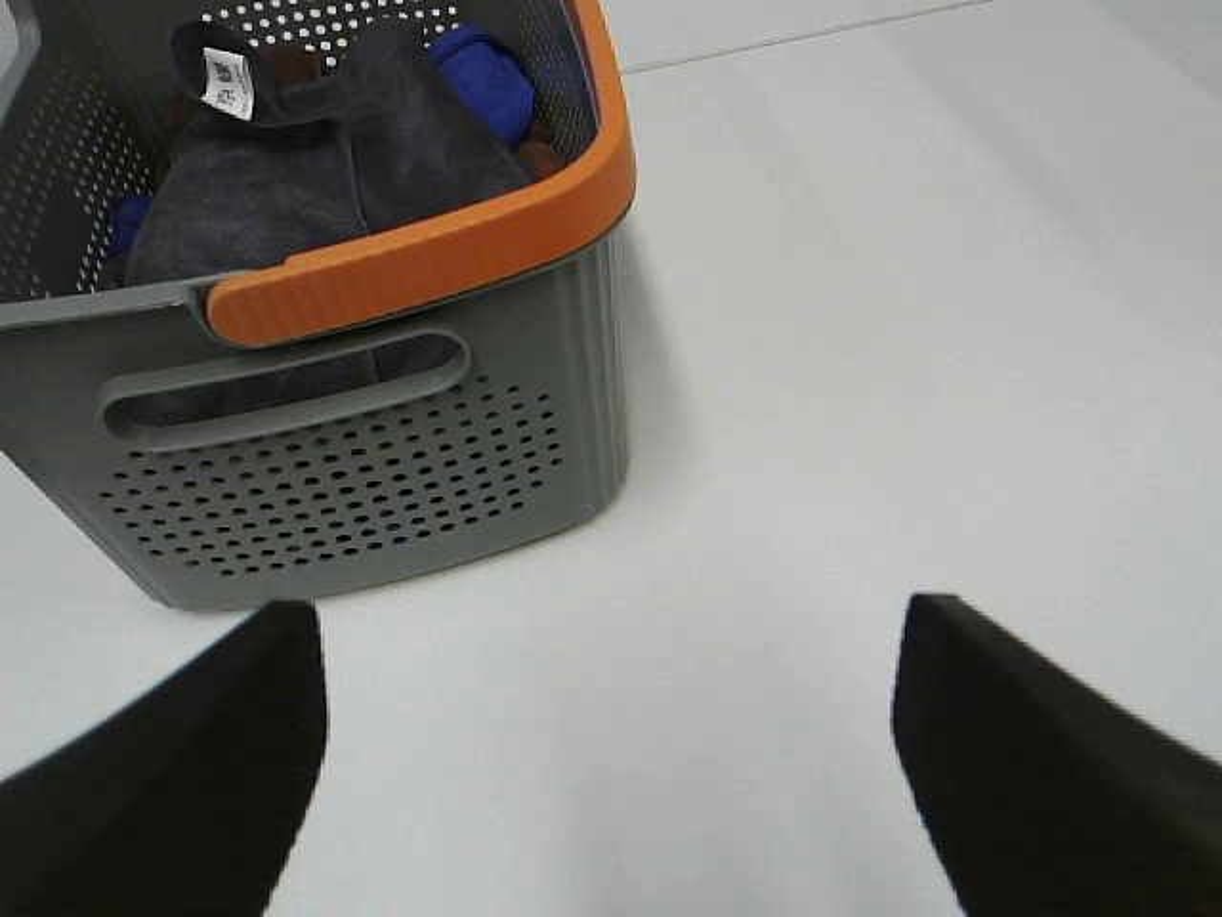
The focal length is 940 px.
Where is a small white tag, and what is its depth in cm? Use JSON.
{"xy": [228, 81], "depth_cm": 48.2}
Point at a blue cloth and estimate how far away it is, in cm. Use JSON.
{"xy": [487, 69], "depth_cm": 54.5}
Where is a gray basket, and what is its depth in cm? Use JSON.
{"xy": [384, 480], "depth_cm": 36.8}
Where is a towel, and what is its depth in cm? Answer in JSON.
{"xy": [304, 180], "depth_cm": 48.6}
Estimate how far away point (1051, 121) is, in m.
0.624
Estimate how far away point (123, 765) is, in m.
0.080
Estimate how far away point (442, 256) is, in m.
0.286
